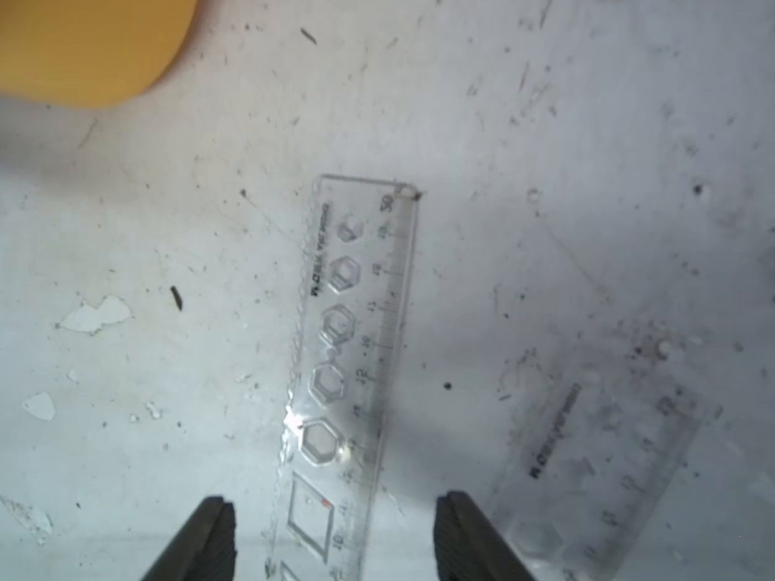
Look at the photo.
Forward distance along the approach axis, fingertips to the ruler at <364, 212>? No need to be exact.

Approximately 6 centimeters.

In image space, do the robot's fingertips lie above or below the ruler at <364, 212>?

Below.

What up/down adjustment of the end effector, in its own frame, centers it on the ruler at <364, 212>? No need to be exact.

Up by 5 centimeters.

